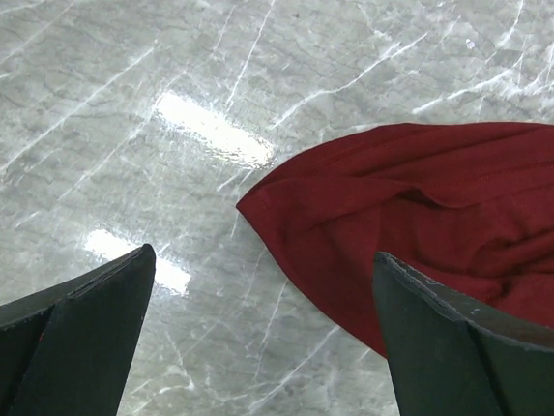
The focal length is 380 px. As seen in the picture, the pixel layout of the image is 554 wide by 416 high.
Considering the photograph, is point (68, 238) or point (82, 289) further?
point (68, 238)

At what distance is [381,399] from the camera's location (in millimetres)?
280

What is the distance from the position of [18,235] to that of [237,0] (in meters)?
0.214

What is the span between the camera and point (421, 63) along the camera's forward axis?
0.272m

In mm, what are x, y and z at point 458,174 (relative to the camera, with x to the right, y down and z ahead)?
(128, -24, 266)

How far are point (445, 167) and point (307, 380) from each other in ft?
0.594

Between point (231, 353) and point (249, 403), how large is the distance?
0.040 meters

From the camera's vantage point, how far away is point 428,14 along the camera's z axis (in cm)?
27.1

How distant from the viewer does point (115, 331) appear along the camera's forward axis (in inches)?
4.50

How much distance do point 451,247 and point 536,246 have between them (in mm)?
63

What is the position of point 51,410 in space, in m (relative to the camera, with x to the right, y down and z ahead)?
(-0.050, 0.045, 0.083)

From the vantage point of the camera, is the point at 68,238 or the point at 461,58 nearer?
the point at 68,238

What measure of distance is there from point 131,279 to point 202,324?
0.149 m

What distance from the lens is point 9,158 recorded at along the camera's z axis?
0.245m

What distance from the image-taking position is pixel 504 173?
0.272 metres

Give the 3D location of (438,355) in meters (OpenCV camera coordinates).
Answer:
(0.038, 0.034, 0.087)

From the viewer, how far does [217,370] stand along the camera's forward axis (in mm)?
266

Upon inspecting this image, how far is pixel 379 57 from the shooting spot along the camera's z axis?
0.268 m

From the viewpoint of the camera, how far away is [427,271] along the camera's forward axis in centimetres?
26.5

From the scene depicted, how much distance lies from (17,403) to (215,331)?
0.651ft

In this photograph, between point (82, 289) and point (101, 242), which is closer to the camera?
point (82, 289)

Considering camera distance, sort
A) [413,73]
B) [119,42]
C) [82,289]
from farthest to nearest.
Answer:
[413,73], [119,42], [82,289]

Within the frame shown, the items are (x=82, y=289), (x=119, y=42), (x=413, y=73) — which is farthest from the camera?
(x=413, y=73)
